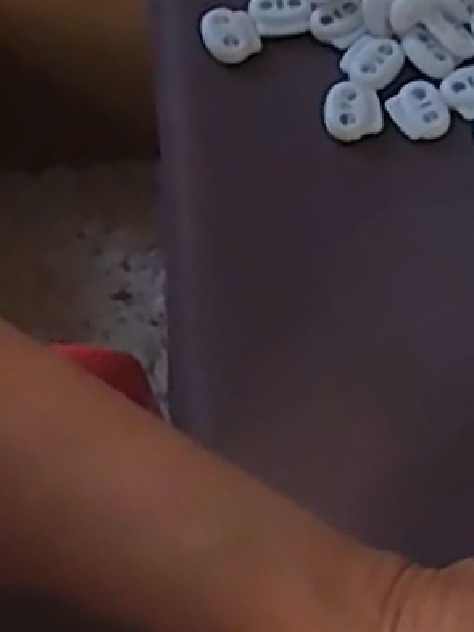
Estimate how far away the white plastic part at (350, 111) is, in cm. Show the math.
Endpoints: (351, 79), (351, 143)
Physical size ≈ 2.2 cm
Size in the image = 143 - 79 = 64 px
Focal length ≈ 1080 px
Distance from the camera = focal length * physical size / size in the image = 1080 * 2.2 / 64 = 37.1 cm
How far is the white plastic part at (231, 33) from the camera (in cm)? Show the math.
Endpoints: (200, 36), (260, 36)
Physical size ≈ 2.1 cm
Size in the image = 260 - 200 = 60 px
Distance from the camera = focal length * physical size / size in the image = 1080 * 2.1 / 60 = 37.8 cm
